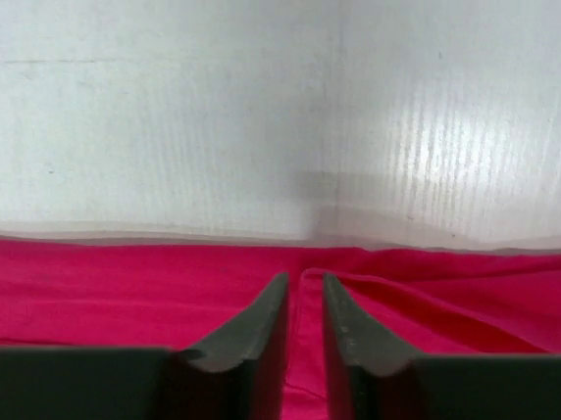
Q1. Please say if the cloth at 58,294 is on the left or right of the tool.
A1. Left, that's it.

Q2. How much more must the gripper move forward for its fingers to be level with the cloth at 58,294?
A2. Still 3.9 centimeters.

